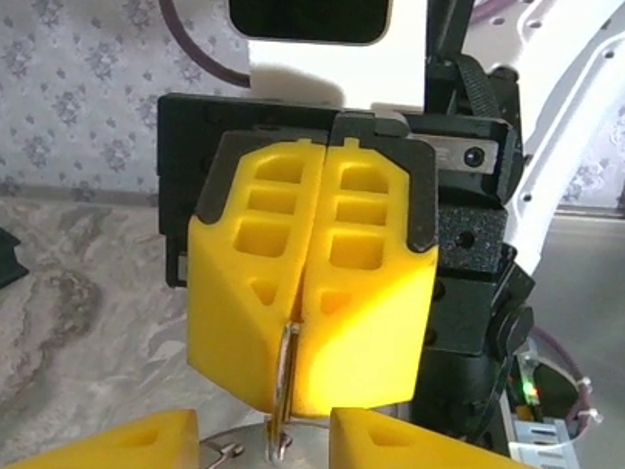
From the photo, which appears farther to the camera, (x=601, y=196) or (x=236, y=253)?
(x=601, y=196)

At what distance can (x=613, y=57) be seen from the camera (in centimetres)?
40.1

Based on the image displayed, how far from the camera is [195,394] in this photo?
0.500 metres

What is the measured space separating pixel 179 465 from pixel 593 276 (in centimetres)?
64.8

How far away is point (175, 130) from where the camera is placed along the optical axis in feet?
0.552

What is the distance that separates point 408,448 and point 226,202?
68mm

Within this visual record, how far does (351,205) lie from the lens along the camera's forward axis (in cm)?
13.1

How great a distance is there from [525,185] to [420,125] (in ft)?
0.821

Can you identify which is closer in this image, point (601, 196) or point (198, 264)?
point (198, 264)

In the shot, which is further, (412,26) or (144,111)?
(144,111)

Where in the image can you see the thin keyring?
[280, 388]

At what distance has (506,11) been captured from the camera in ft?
1.073

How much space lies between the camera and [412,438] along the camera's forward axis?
3.18 inches

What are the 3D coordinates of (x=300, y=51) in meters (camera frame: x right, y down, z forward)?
(-0.004, -0.050, 0.165)

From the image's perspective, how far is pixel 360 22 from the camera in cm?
15.2

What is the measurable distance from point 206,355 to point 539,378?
1.565 ft

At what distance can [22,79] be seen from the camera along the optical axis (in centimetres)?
74.4

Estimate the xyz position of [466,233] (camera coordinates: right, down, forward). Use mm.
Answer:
(44, 0, 178)
